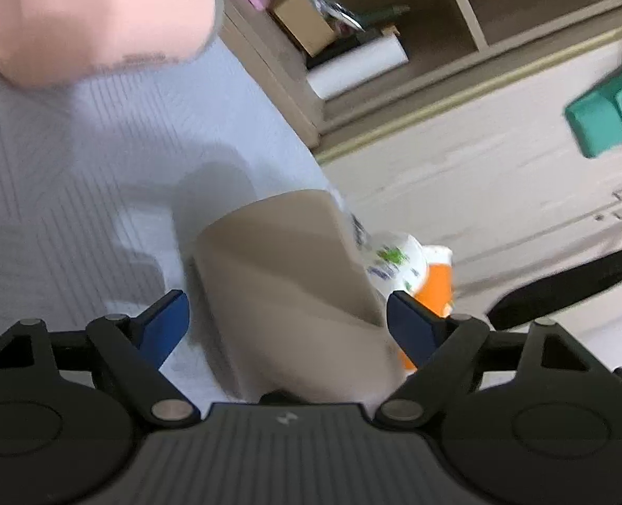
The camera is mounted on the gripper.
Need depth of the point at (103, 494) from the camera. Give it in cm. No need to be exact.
around 4 cm

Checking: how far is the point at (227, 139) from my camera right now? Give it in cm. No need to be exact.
around 25 cm

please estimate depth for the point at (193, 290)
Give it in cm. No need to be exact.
around 19 cm

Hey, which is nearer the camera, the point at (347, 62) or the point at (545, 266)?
the point at (347, 62)

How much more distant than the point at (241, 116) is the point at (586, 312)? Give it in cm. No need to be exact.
around 77 cm

